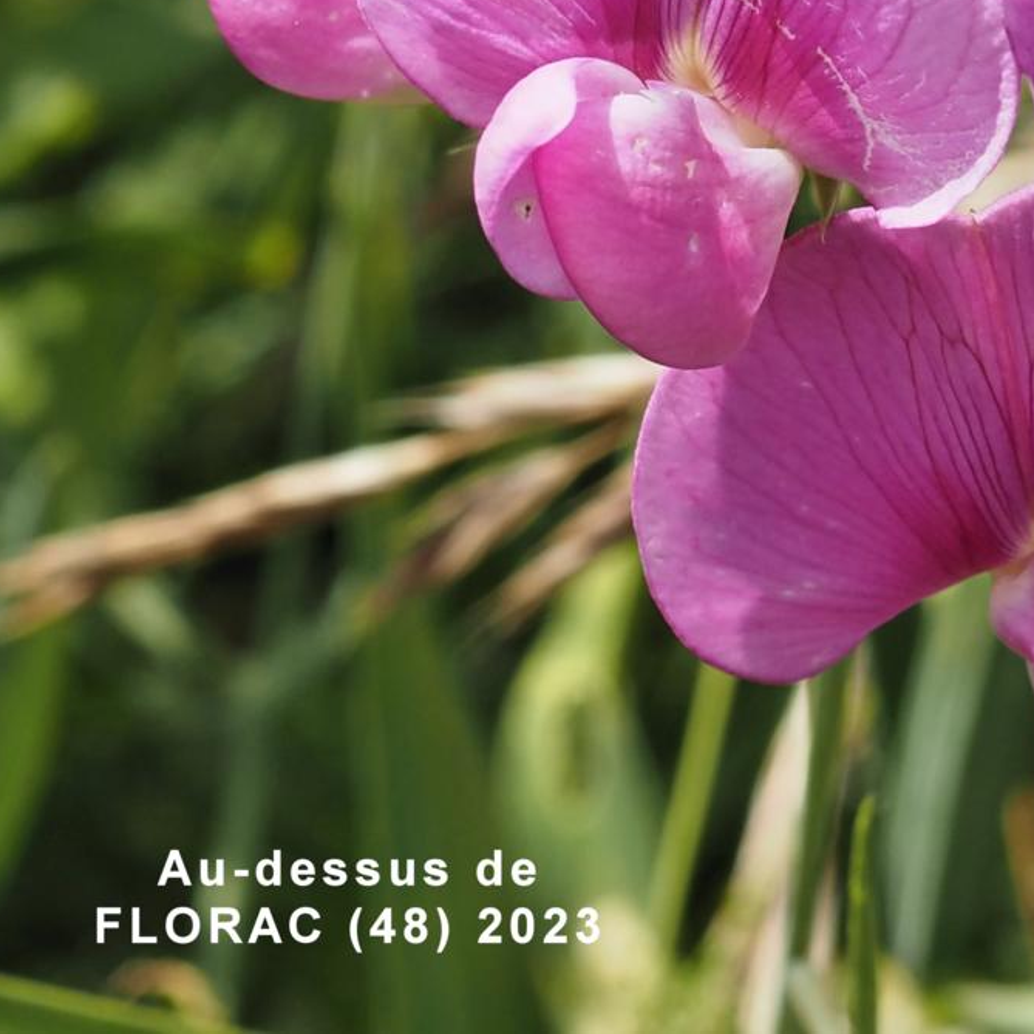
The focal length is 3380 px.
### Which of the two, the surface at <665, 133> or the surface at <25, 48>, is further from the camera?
In terms of distance to the camera, between the surface at <665, 133> and the surface at <25, 48> the larger belongs to the surface at <25, 48>.

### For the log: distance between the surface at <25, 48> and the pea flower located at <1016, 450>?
Taking depth into account, the surface at <25, 48> and the pea flower located at <1016, 450> are 12.4 cm apart.

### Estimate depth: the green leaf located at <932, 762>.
The camera sees the green leaf located at <932, 762> at a depth of 15.9 cm.

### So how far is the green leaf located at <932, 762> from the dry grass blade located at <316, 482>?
The vector from the green leaf located at <932, 762> to the dry grass blade located at <316, 482> has a length of 3.2 cm.

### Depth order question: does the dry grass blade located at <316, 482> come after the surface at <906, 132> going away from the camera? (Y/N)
Y.

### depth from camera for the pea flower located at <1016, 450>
The scene depth at the pea flower located at <1016, 450> is 11.2 cm.

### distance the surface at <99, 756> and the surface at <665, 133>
The distance of the surface at <99, 756> from the surface at <665, 133> is about 11.6 cm.

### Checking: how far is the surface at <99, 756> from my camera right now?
Measured from the camera, the surface at <99, 756> is 20.9 cm away.

